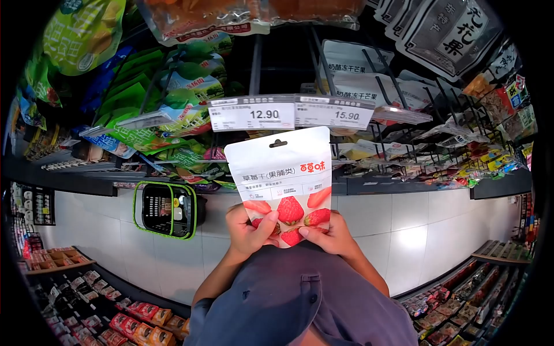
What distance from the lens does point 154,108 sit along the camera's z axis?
0.798 feet

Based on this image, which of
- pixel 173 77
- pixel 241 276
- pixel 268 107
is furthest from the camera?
pixel 173 77

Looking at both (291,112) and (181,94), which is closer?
(291,112)

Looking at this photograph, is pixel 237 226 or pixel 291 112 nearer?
pixel 291 112

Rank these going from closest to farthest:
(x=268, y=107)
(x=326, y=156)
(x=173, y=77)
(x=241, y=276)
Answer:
(x=268, y=107)
(x=326, y=156)
(x=241, y=276)
(x=173, y=77)

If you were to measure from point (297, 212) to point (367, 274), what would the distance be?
0.243 m

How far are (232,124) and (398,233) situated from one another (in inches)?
73.78

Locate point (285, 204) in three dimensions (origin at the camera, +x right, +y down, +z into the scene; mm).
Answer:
(15, 45, 254)

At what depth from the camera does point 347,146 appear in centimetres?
56.9

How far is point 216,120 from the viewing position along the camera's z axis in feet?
0.661

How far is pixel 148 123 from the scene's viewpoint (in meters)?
0.288

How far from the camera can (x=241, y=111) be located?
0.193 metres

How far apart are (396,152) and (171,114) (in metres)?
0.770

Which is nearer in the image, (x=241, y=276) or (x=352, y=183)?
(x=241, y=276)

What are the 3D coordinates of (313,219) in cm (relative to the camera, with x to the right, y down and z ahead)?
(6.4, 7.5, 27.8)

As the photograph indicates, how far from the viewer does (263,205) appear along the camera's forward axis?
0.259 metres

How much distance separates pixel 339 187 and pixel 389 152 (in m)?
0.787

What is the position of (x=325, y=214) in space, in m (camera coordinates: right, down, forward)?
(0.085, 0.068, 0.282)

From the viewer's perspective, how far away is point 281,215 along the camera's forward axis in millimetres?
263

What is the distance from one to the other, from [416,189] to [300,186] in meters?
1.589

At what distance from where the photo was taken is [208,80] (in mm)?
319

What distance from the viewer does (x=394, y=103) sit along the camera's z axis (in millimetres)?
336

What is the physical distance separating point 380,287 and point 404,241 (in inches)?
61.68
